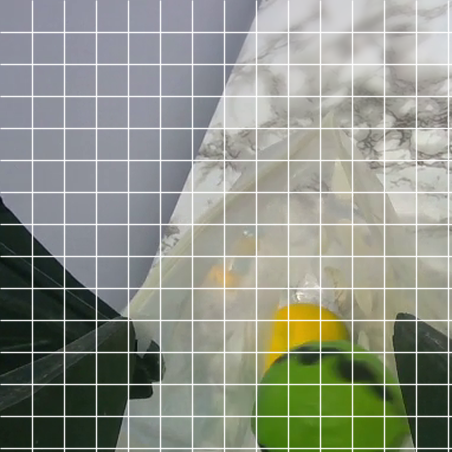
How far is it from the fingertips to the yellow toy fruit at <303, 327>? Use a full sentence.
Distance from the claw tips to the yellow toy fruit at <303, 327> is estimated at 0.206 meters.
